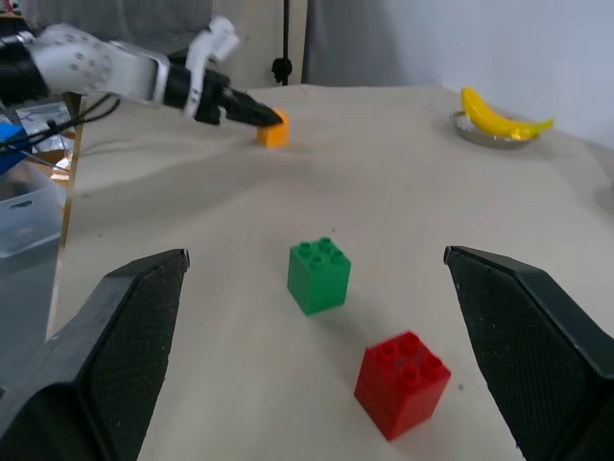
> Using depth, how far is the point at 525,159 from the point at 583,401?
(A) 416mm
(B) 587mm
B
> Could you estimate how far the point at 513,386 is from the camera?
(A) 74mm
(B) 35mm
A
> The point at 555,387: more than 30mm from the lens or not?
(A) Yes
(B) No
A
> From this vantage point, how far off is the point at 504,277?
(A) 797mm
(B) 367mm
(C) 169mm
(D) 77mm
D
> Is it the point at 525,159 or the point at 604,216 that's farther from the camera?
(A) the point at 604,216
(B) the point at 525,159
B
